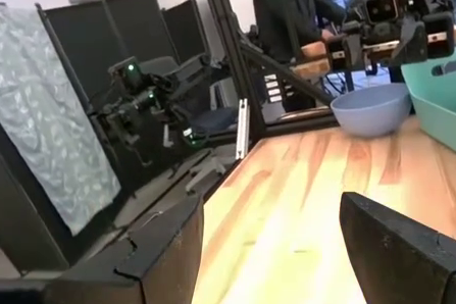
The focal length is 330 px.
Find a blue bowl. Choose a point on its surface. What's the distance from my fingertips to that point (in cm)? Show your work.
Where the fingertips would meet: at (279, 211), depth ≈ 10.9 cm
Blue bowl: at (372, 109), depth ≈ 57.0 cm
Ahead = object depth - fingertip depth = 57.0 - 10.9 = 46.1 cm
Right of the fingertips ≈ 20.5 cm
Down from the fingertips ≈ -9.5 cm
Straight-line distance = √(ahead² + right² + down²) = √(46.1² + 20.5² + (-9.5)²) = 51.3 cm
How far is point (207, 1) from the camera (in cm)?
73.1
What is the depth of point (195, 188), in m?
2.893
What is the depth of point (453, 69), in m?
0.574
